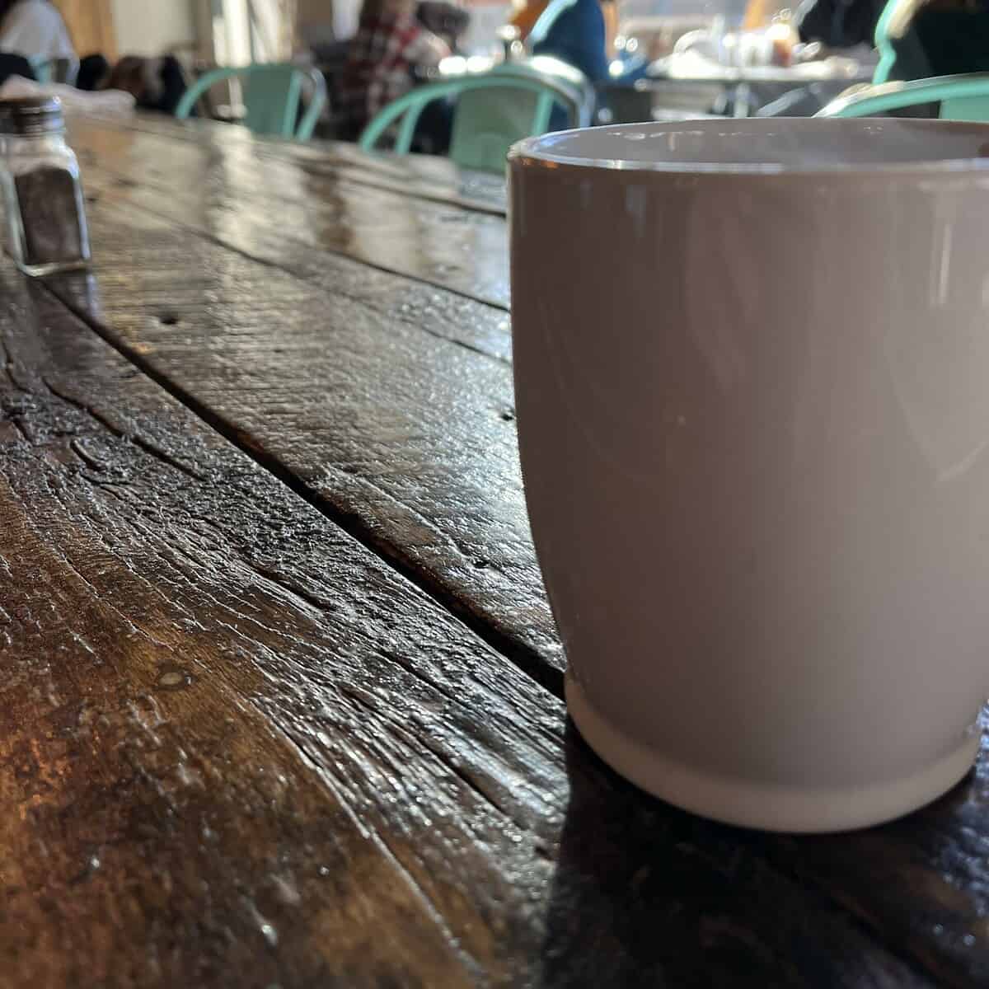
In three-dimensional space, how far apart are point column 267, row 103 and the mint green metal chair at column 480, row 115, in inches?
approx. 42.1 in
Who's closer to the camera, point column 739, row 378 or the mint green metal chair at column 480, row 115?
point column 739, row 378
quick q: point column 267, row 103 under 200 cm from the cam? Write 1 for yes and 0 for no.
0
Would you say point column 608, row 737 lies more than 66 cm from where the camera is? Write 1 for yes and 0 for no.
1
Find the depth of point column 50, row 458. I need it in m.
approx. 1.365 m
